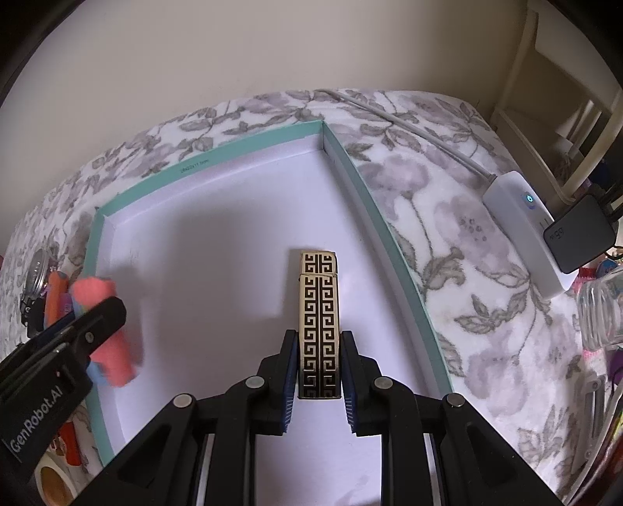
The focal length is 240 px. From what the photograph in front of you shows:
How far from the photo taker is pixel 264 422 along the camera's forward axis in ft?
0.207

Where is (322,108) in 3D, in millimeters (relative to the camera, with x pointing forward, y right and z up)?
(226, 8, 188)

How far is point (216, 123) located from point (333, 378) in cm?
28.9

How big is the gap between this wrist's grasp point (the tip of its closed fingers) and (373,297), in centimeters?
4.3

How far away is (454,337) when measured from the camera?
132 mm

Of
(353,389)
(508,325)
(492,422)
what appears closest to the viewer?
(353,389)

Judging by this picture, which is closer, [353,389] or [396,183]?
[353,389]

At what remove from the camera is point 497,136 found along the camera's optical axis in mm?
216

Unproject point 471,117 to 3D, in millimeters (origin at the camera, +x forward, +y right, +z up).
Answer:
(228, 217, 219)

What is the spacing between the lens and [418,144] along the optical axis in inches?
7.76

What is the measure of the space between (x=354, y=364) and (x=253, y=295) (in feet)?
0.272

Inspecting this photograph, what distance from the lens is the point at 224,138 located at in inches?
8.41

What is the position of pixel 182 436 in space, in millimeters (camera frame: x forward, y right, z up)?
(47, -37, -45)

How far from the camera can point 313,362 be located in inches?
4.12

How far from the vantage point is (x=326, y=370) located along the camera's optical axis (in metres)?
0.103

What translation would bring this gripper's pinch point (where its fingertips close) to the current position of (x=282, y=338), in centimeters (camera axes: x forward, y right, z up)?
(0.6, -2.1, -0.1)

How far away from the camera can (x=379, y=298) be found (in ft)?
0.465

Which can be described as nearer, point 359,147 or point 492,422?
point 492,422

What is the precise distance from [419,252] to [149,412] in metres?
0.223

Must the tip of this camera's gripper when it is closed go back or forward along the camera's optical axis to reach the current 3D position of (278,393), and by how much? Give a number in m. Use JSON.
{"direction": "back", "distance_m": 0.057}

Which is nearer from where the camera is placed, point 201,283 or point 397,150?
point 201,283

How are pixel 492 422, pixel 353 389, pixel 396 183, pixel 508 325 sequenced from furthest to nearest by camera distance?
pixel 396 183 > pixel 508 325 > pixel 492 422 > pixel 353 389

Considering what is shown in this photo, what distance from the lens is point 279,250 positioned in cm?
15.7

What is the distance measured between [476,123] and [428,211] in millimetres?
211

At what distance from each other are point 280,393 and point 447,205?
182mm

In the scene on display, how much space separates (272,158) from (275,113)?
0.299 ft

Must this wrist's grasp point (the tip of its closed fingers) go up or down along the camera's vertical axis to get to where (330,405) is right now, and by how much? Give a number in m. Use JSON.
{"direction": "down", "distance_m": 0.037}
